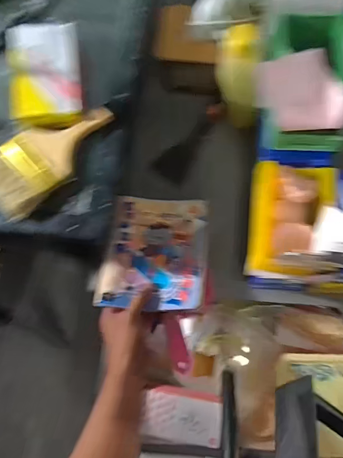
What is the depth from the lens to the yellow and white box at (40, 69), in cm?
49.5
